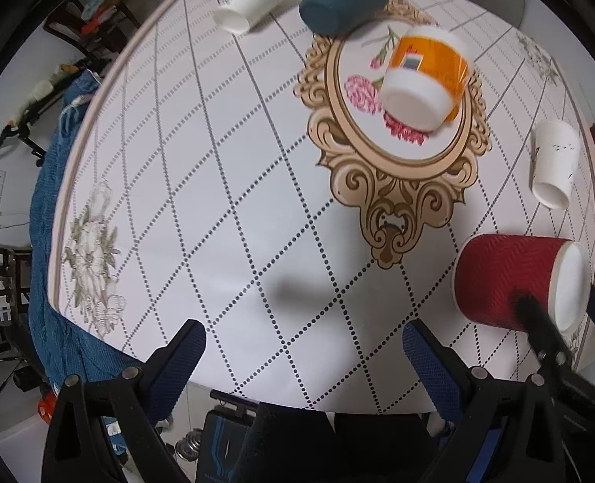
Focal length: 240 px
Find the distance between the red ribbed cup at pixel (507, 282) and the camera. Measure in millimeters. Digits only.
117

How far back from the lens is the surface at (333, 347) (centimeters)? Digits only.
18.3

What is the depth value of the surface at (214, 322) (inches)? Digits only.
7.6

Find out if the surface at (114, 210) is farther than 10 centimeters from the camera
yes

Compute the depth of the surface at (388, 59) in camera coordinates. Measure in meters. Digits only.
0.194

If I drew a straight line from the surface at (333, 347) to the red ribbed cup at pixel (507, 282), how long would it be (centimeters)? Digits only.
14.4

